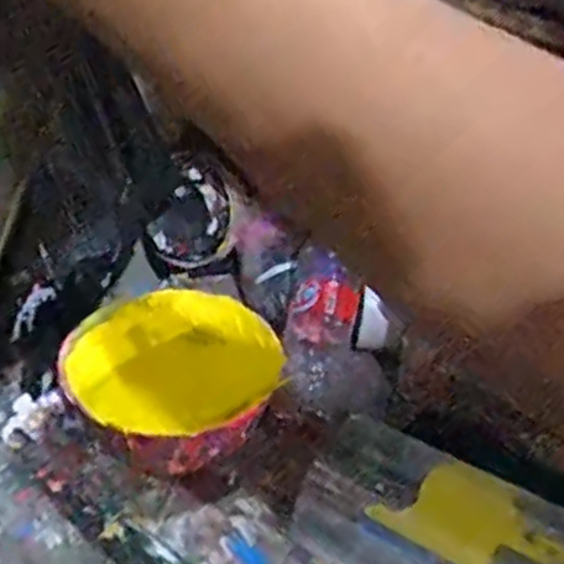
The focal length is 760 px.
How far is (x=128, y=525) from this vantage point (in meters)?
0.573

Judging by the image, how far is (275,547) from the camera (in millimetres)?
571

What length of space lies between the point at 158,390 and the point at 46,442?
0.102m

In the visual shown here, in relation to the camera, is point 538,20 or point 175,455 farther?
point 175,455

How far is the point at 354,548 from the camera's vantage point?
51.8cm

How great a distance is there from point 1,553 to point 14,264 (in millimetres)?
236

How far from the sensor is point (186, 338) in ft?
2.251

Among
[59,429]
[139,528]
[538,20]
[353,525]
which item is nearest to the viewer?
[538,20]

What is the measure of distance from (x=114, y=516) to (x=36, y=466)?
0.279 ft

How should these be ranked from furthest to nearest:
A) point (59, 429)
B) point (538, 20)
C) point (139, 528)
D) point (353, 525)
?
point (59, 429), point (139, 528), point (353, 525), point (538, 20)

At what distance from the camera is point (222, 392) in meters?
0.663

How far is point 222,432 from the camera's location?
1.828ft

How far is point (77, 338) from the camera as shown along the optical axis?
628mm

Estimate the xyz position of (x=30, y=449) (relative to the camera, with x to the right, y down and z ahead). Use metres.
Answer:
(-0.207, 0.137, 0.629)

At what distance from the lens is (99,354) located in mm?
640

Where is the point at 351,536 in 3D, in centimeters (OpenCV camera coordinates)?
(4.7, 17.0, 51.9)

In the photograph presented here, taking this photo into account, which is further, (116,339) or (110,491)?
(116,339)

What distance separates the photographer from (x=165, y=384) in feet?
2.200

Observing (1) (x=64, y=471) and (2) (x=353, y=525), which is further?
(1) (x=64, y=471)

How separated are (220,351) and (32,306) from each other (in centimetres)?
17.4

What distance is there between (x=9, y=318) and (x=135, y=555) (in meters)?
0.249

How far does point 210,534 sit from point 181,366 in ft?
0.516

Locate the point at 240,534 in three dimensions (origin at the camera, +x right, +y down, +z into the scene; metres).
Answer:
(-0.031, 0.188, 0.575)
